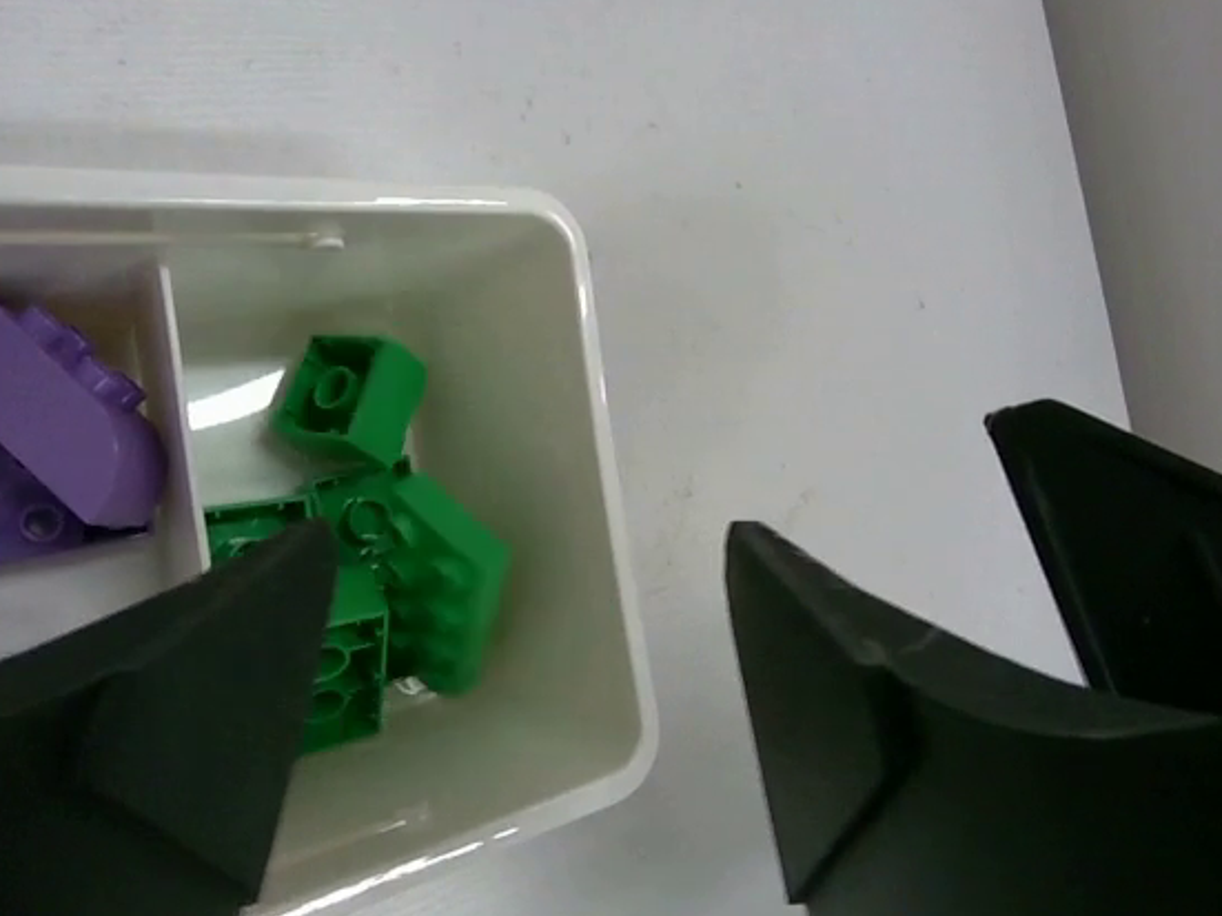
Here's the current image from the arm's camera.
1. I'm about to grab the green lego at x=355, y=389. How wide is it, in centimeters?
About 3.4 centimeters.
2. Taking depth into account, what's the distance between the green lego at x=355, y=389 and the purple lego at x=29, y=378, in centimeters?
About 7.6 centimeters.
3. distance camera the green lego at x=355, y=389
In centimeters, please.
About 22.9 centimeters.
